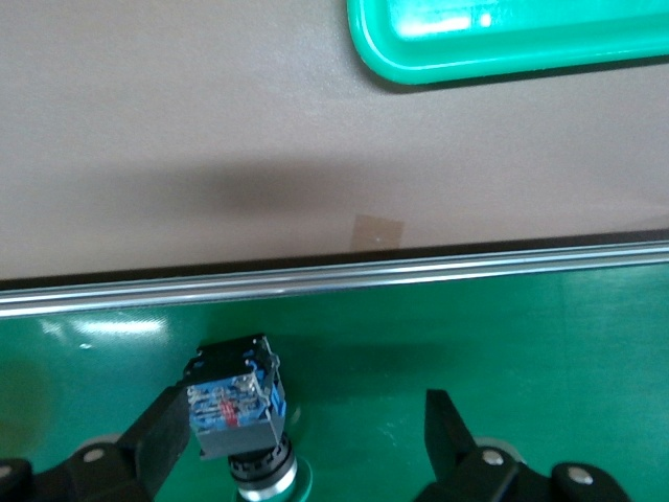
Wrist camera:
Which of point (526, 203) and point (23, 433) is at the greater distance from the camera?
Point (526, 203)
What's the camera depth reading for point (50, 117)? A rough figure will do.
21 cm
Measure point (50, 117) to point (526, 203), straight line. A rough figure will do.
27 cm
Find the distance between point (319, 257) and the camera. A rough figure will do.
24 cm
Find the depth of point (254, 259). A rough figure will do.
24 cm
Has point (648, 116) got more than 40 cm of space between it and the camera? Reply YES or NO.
NO
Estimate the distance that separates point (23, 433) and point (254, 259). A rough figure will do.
14 cm
